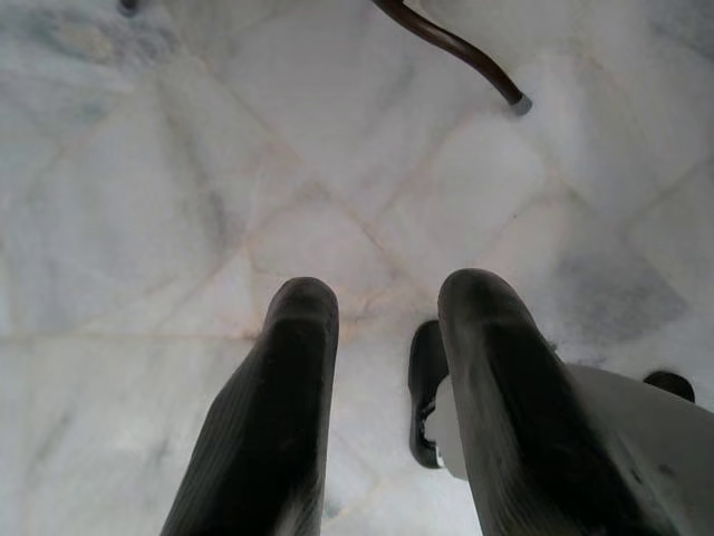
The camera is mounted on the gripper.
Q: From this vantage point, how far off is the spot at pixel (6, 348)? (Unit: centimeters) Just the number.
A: 67.2
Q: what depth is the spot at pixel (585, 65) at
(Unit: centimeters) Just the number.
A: 65.5
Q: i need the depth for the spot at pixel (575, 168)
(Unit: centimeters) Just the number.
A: 64.3
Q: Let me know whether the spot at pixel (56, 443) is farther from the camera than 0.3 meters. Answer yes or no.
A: Yes.
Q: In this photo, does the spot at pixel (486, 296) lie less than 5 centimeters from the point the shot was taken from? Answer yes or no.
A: No.
